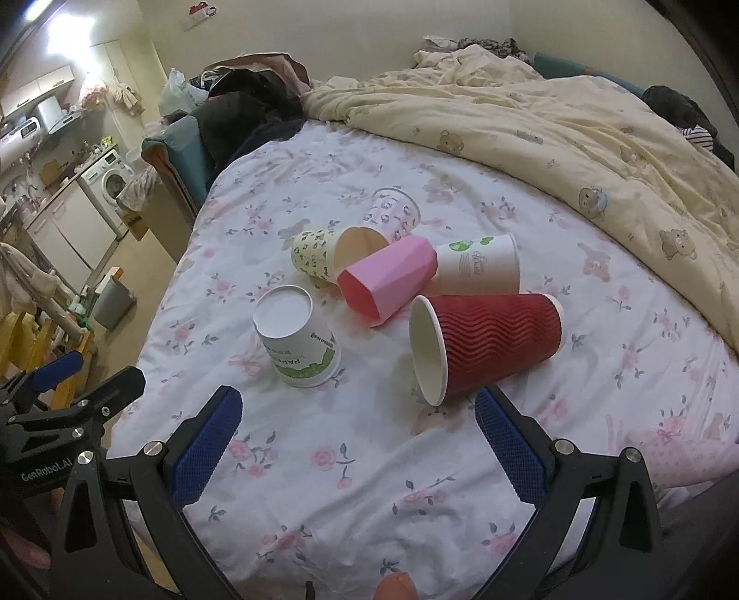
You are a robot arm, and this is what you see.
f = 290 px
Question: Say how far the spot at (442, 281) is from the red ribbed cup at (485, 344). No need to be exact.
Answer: 10 centimeters.

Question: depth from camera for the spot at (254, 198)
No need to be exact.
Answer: 51 centimeters.

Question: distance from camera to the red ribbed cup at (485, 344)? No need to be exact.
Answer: 18 centimeters.

